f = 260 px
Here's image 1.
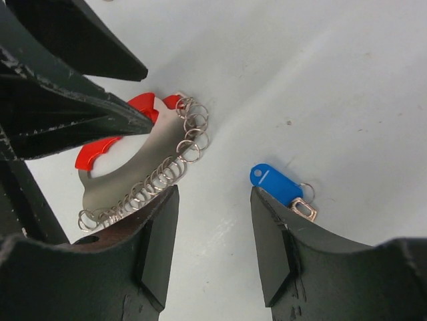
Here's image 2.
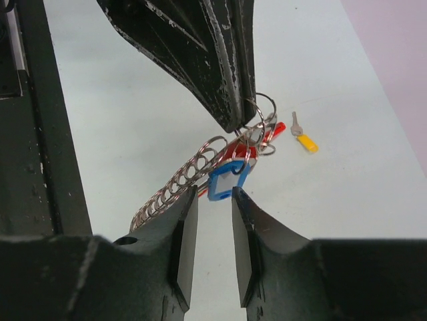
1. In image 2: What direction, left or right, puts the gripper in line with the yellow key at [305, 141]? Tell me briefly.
Confirmed: right.
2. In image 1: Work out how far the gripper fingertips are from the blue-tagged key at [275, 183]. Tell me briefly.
0.084 m from the fingertips.
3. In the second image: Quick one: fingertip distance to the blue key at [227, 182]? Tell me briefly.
Something like 0.010 m.
